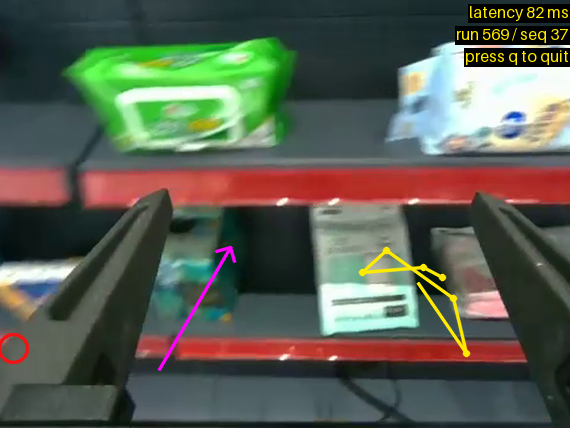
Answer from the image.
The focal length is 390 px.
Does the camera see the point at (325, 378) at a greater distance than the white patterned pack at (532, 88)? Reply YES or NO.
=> YES.
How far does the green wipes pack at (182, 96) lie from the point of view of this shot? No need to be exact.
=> Around 39 cm.
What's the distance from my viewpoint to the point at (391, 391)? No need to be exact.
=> Around 96 cm.
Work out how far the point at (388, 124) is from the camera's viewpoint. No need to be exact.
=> Around 47 cm.
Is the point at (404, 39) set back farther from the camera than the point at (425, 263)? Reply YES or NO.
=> NO.
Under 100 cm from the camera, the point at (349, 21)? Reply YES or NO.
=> YES.
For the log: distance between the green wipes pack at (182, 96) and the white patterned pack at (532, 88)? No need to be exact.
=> Around 34 cm.
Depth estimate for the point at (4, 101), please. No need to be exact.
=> Around 54 cm.
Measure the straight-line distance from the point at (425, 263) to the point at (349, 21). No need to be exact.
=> Around 50 cm.
